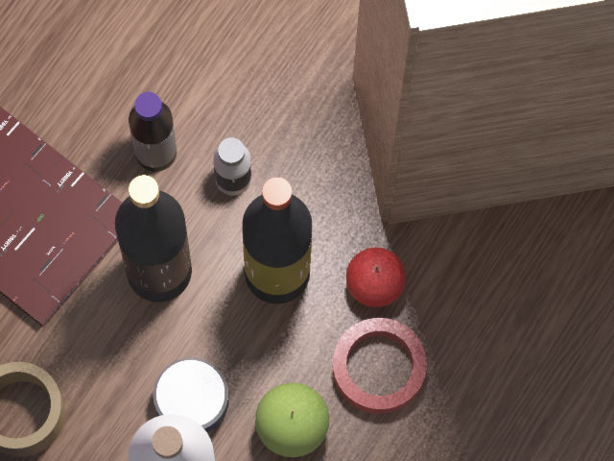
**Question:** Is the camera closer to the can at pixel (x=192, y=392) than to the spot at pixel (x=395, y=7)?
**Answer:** no

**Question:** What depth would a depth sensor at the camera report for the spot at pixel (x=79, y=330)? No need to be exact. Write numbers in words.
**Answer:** two hundred forty-eight centimetres

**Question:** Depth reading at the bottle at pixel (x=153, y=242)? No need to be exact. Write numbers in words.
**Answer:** two hundred thirty centimetres

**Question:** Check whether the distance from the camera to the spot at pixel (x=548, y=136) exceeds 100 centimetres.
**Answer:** yes

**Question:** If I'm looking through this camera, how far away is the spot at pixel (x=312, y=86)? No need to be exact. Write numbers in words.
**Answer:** two hundred fifty-seven centimetres

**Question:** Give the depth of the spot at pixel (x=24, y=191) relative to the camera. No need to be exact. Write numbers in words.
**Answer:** two hundred fifty-one centimetres

